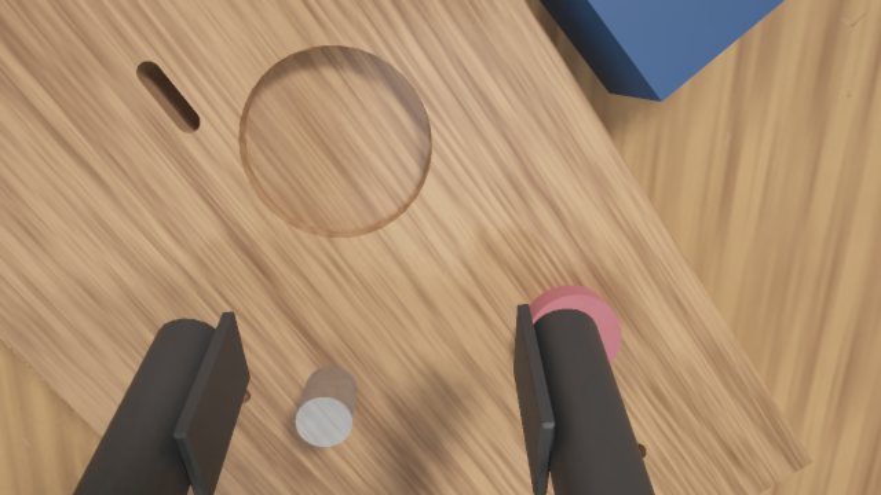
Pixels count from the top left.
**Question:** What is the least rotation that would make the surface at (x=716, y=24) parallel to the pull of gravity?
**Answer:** 90°

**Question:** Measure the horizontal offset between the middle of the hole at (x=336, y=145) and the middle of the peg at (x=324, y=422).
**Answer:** 6.0 centimeters

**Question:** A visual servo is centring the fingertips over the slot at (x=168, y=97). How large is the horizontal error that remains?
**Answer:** 6.0 centimeters

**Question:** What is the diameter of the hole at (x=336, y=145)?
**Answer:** 4.2 centimeters

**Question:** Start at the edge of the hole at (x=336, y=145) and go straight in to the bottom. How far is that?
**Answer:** 0.7 centimeters

